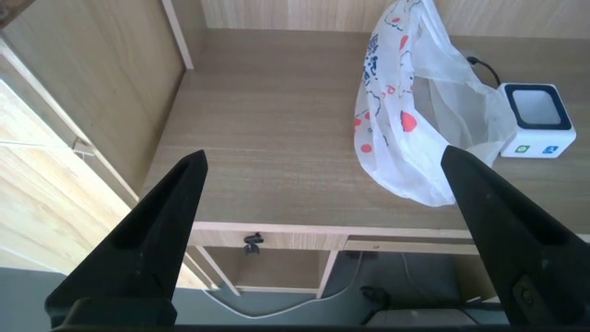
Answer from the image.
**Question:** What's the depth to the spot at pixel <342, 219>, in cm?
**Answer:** 43.7

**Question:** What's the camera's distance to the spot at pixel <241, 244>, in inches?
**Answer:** 20.2

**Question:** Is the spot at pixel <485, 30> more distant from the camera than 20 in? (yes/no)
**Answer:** yes

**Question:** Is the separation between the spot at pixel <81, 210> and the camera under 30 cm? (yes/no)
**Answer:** no

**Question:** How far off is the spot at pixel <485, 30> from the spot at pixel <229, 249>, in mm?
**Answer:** 844

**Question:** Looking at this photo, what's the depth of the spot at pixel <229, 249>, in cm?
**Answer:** 86.9

